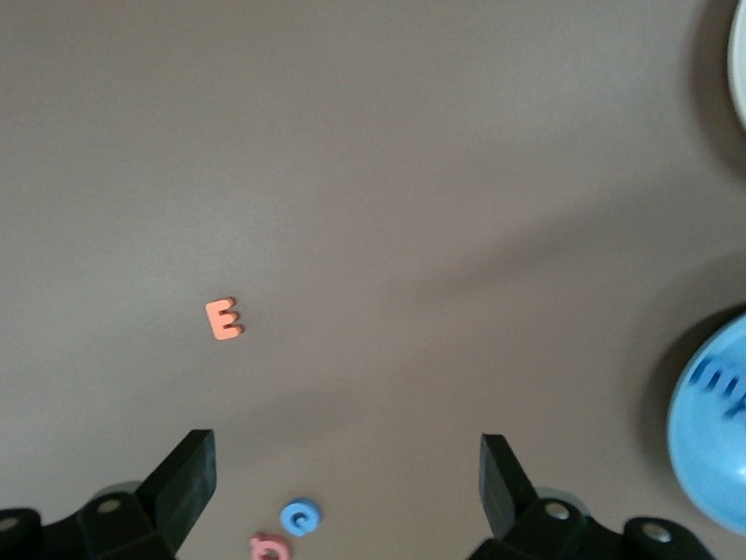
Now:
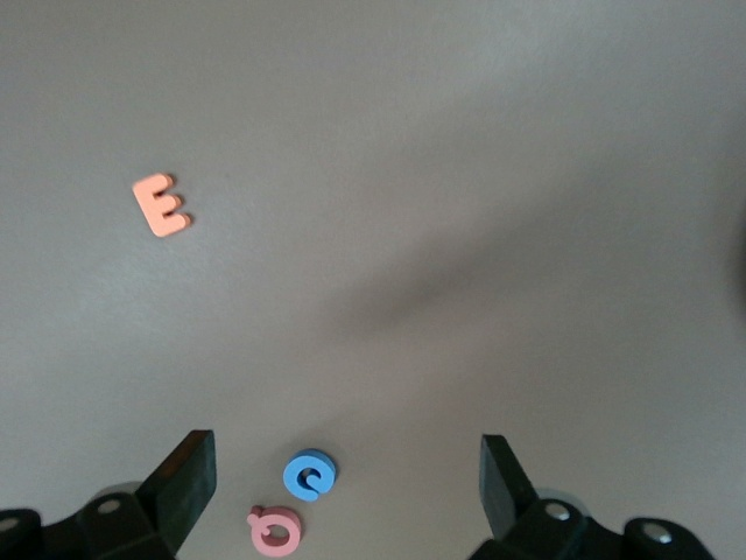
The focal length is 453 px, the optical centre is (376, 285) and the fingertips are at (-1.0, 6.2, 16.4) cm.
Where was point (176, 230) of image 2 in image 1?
[232, 336]
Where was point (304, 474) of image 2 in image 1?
[296, 516]
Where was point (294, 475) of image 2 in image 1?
[288, 516]
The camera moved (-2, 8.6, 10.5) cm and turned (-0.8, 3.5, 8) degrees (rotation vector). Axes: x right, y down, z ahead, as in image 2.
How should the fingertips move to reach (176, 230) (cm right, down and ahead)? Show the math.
Same point in image 1: (232, 336)
Lens distortion: small
Corrected for the turn = (232, 336) rotated by (0.8, -3.5, -8) degrees = (210, 352)
Parallax in y = 352 - 230 = 122 px
Pixels from centre = 352 - 285 = 67 px
Depth = (focal length * move down - pixels from centre * move ahead) / parallax = (453 * 8.6 - 67 * 10.5) / 122 = (3895.8 - 703.5) / 122 = 3192.3 / 122 = 26.2 cm
Right of the camera = (x - centre x) * depth / focal length = (176 - 376) * 26.2 / 453 = -11.6 cm
Down from the camera = (y - centre y) * depth / focal length = (230 - 285) * 26.2 / 453 = -3.2 cm
Offset = (right, down, depth) - fingertips = (-11.6, -3.2, 26.2) - (-1.0, 6.2, 16.4) = (-10.6, -9.4, 9.8) cm
Would closing now pinch that exact spot? no
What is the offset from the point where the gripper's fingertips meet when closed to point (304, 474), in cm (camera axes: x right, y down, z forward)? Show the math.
Same point in image 1: (296, 516)
Lens distortion: small
Corrected for the turn = (296, 516) rotated by (0.8, -3.5, -8) degrees = (301, 521)
Parallax in y = 521 - 474 = 47 px
Pixels from centre = 521 - 285 = 236 px
Depth = (focal length * move down - pixels from centre * move ahead) / parallax = (453 * 8.6 - 236 * 10.5) / 47 = (3895.8 - 2478) / 47 = 1417.8 / 47 = 30.2 cm
Right of the camera = (x - centre x) * depth / focal length = (304 - 376) * 30.2 / 453 = -4.8 cm
Down from the camera = (y - centre y) * depth / focal length = (474 - 285) * 30.2 / 453 = 12.6 cm
Offset = (right, down, depth) - fingertips = (-4.8, 12.6, 30.2) - (-1.0, 6.2, 16.4) = (-3.8, 6.4, 13.8) cm
Would closing now pinch that exact spot? no
